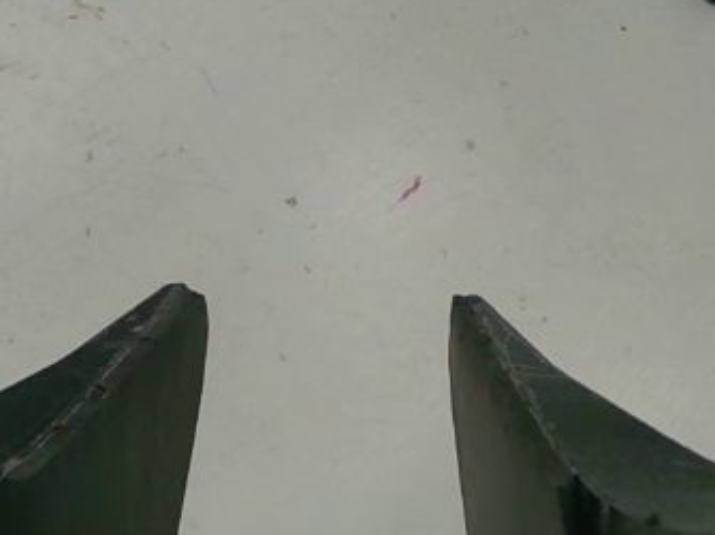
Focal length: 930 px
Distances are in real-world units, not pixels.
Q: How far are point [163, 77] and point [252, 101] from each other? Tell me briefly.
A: 41 mm
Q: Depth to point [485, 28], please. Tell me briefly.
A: Somewhere near 467 mm.
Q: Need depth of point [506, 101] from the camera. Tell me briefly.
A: About 452 mm.
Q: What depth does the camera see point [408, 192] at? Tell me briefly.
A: Roughly 416 mm from the viewpoint.
